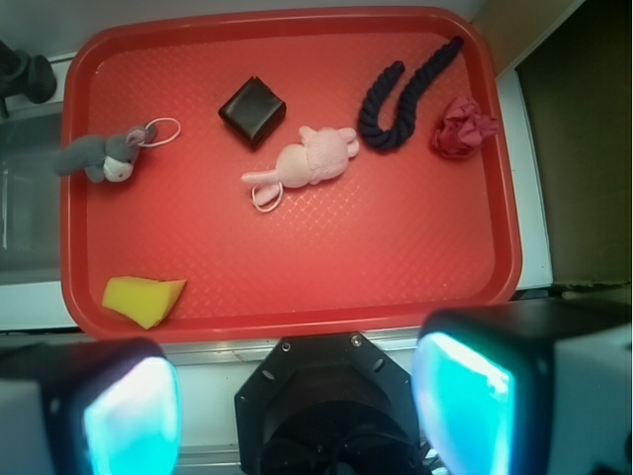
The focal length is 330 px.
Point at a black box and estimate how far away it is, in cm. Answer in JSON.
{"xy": [252, 110], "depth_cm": 28.2}
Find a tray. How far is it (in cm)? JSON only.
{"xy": [396, 257], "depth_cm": 29.7}
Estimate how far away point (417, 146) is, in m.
0.306
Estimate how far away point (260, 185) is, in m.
0.279
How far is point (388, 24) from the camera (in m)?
0.306
